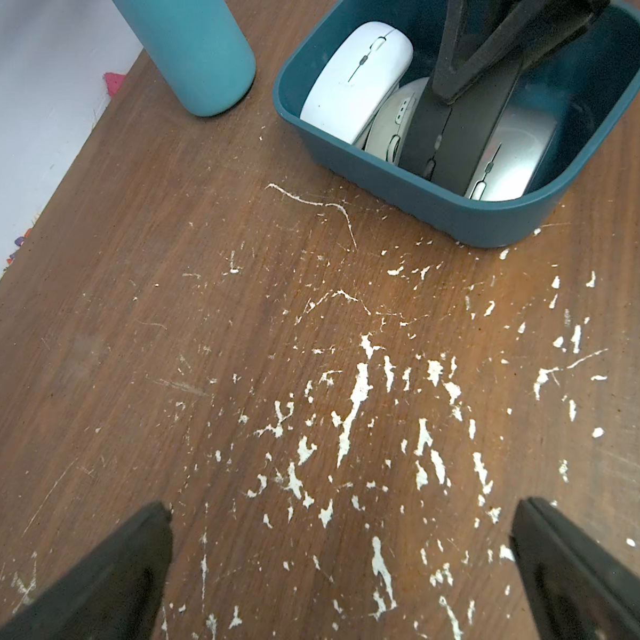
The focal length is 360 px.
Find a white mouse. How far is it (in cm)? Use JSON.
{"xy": [364, 70], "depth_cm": 29.1}
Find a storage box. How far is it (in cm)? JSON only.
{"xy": [584, 85], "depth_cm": 26.4}
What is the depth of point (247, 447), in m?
0.266
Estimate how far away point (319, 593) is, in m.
0.219
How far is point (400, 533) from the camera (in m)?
0.217
